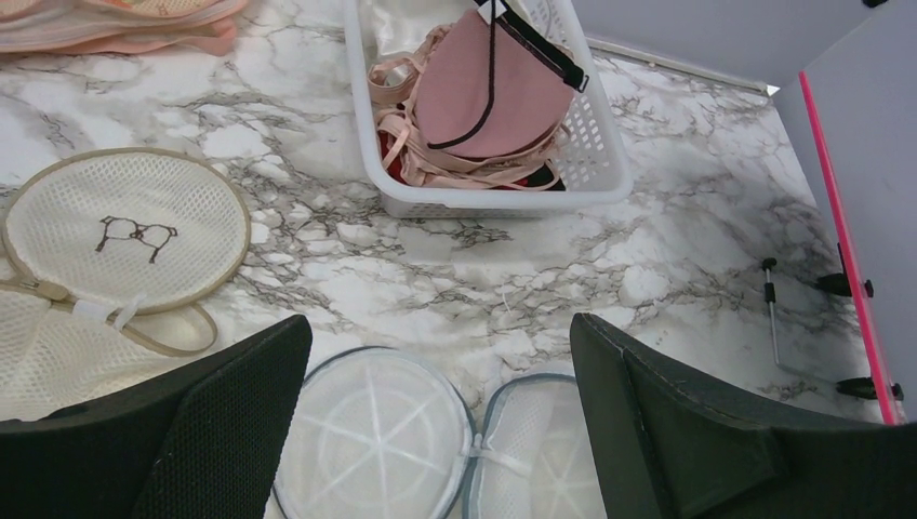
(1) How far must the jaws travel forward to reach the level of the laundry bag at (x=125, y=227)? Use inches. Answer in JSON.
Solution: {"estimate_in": 7.4}
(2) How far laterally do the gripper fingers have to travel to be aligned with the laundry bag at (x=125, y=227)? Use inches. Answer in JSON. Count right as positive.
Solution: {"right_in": -10.5}
